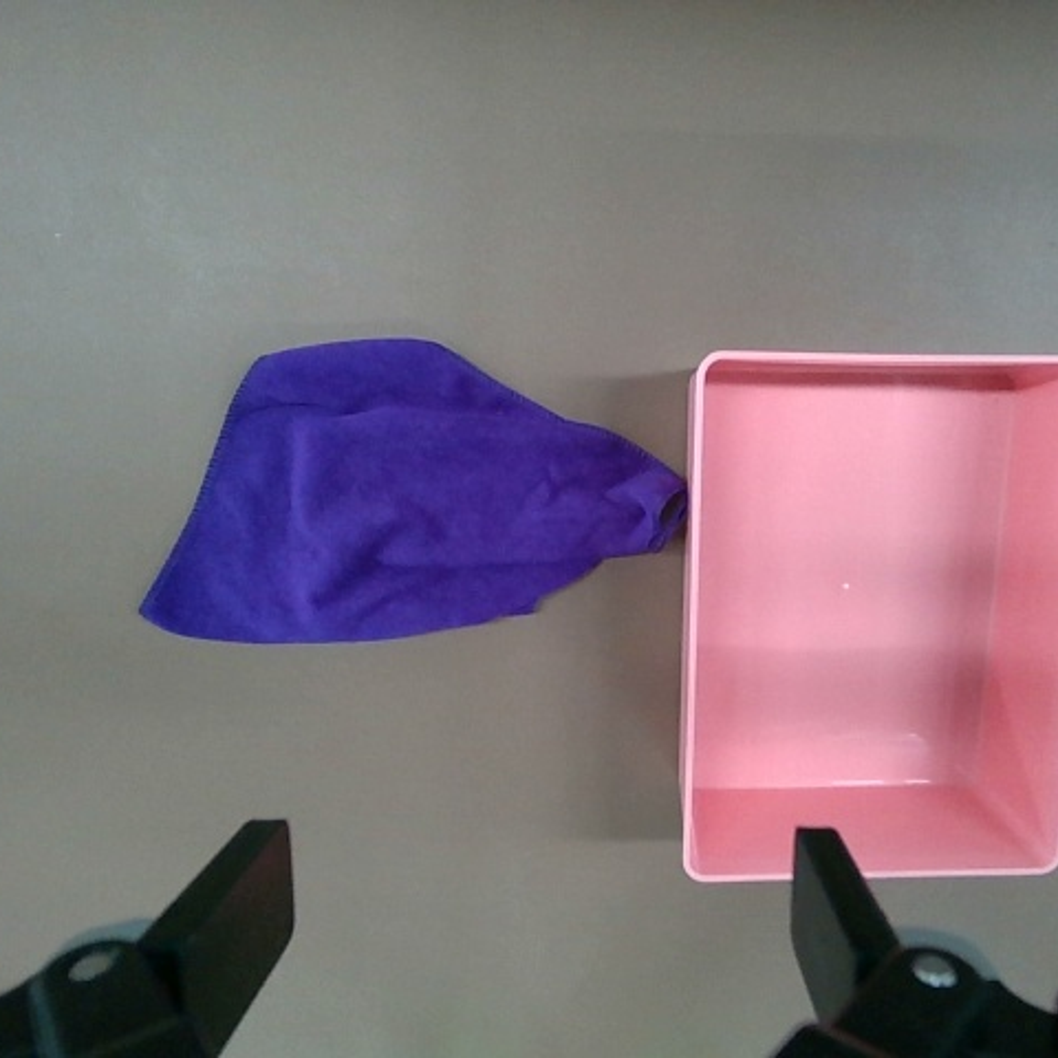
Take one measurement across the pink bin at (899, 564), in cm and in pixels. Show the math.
Physical size ≈ 33.1 cm
Opposite edges: (893, 875), (904, 358)
Size in the image = √((904 − 893)² + (875 − 358)²) = 517 px
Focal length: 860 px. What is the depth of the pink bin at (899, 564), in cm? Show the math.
Depth = focal length × physical size / size in the image = 860 × 33.1 / 517 = 55.1 cm
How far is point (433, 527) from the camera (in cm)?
57.6
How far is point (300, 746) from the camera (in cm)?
60.5
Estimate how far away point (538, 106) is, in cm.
53.0
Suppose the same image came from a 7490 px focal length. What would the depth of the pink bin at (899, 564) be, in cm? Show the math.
Depth = focal length × physical size / size in the image = 7490 × 33.1 / 517 = 479.5 cm
